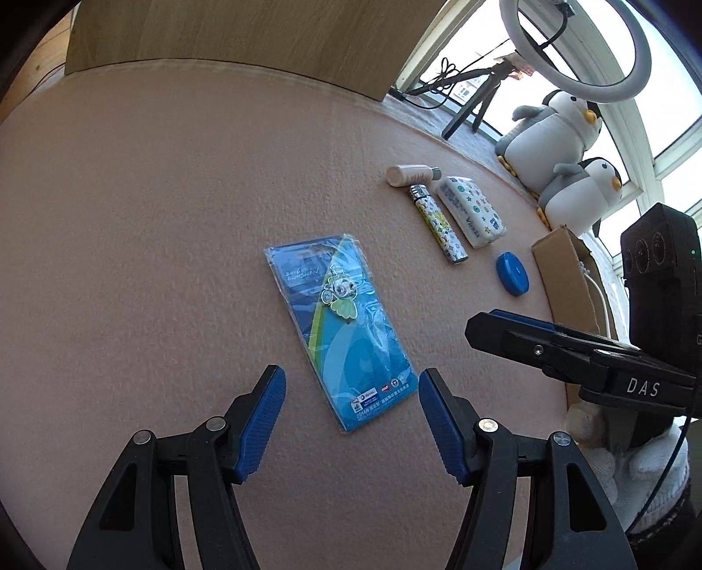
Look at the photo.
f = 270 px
Operator: After exchanging the two side halves of this picture, would the right half contain the round blue disc?
a) yes b) no
Robot: b
Operator: Suppose a calibration error shifted a marker from the blue plastic packet @ (364,371) to the round blue disc. In which direction is the shift, left or right?
a) right b) left
Robot: a
Operator: Suppose the image is cut down the middle and the two halves trade places. Would the part of the cardboard box @ (574,299) then sit in the left-hand half?
a) no b) yes
Robot: b
Operator: Sliding a ruler held flat across the picture from its top edge downward, which of the blue plastic packet @ (364,371) or the round blue disc does the ruler reach first?
a) the round blue disc b) the blue plastic packet
Robot: a
